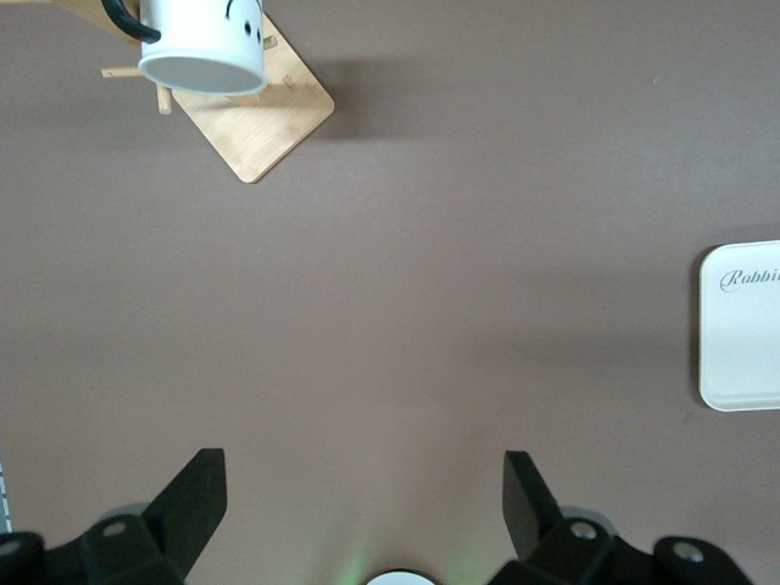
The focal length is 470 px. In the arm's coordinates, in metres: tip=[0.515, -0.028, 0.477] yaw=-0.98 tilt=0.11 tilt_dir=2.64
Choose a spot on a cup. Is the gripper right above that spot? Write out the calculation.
Cup: pixel (201, 45)
Where the gripper would land: (421, 293)
Error right in the picture ≈ -0.139 m
Error up in the picture ≈ 0.217 m
Picture right, in the arm's axes = (cos(yaw), sin(yaw)) = (cos(-0.98), sin(-0.98)) = (0.557, -0.830)
Picture up, in the arm's axes = (-sin(yaw), cos(yaw)) = (0.830, 0.557)
Move = error right × picture right + error up × picture up = -0.139 × (0.557, -0.830) + 0.217 × (0.830, 0.557) = (0.103, 0.236) m
Target = tip + move = (0.515, -0.028) + (0.103, 0.236) = (0.618, 0.208) m
Distance to move = √(0.103² + 0.236²) = 0.257 m
Lined up (within 0.02 m)? 0.257 ≥ 0.02, so no
